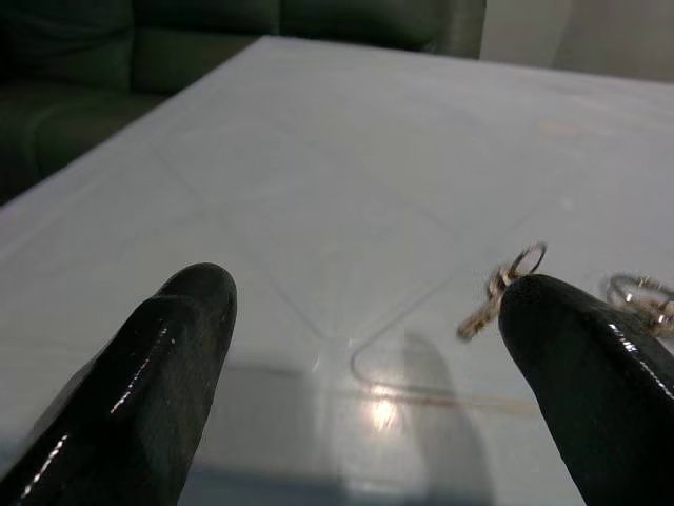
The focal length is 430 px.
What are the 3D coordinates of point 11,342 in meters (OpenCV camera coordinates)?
(-0.119, 0.031, 0.152)

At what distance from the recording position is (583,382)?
0.073 meters

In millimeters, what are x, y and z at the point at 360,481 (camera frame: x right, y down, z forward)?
(6, 67, 125)

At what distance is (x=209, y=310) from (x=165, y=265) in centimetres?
12.7

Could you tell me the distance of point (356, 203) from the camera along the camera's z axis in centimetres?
26.3

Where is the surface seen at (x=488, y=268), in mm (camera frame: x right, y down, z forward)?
(76, 7, 219)

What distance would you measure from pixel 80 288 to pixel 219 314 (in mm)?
123

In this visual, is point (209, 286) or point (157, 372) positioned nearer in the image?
point (157, 372)

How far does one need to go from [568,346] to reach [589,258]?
18.6 centimetres

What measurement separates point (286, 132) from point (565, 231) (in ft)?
0.745

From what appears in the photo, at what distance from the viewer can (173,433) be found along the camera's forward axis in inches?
2.68

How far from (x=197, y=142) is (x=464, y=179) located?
7.96 inches

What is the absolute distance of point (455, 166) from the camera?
13.14 inches

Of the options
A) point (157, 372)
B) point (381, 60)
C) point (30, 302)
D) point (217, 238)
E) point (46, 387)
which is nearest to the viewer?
point (157, 372)

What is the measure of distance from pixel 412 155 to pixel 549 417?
28.1 cm

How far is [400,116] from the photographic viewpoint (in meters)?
0.432

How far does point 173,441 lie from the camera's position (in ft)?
0.225

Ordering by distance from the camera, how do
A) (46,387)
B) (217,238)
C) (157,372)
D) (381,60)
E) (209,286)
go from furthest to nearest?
(381,60) → (217,238) → (46,387) → (209,286) → (157,372)

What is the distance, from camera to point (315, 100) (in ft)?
1.471

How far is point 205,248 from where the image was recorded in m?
0.211

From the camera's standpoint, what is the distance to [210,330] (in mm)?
83

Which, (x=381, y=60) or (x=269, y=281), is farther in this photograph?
(x=381, y=60)

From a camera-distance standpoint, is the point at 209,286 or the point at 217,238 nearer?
the point at 209,286
